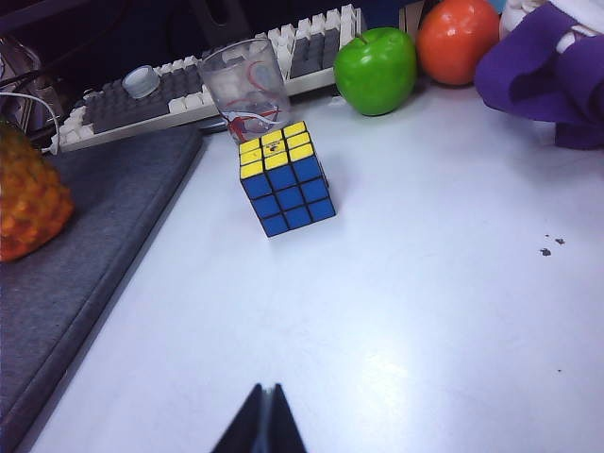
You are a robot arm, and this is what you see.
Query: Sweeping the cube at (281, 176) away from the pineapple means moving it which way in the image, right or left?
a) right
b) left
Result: a) right
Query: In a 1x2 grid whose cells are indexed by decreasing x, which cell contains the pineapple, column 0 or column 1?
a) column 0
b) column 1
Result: b) column 1
